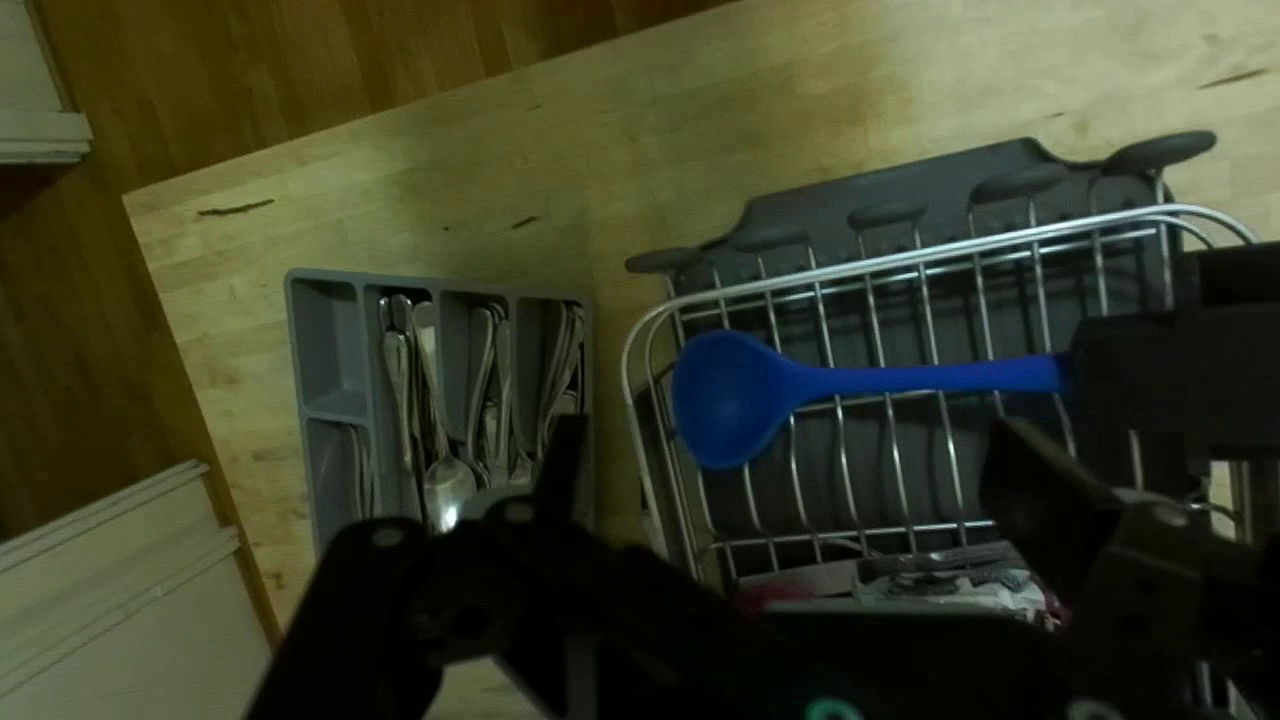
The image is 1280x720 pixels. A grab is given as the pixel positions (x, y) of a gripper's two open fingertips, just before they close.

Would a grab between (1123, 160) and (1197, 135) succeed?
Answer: No

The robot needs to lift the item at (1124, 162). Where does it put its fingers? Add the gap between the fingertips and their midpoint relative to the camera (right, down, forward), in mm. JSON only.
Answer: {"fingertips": [[1144, 116], [1151, 187]], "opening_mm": 35, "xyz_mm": [248, -104, 362]}

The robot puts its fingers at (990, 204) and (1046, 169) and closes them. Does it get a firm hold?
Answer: No

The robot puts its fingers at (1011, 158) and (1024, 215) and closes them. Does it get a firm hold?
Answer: Yes

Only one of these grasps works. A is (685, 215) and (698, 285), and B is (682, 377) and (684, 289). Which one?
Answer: A

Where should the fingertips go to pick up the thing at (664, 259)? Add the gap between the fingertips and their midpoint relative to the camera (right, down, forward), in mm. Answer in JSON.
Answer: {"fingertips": [[667, 227], [677, 284]], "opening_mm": 33, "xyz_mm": [16, -62, 423]}

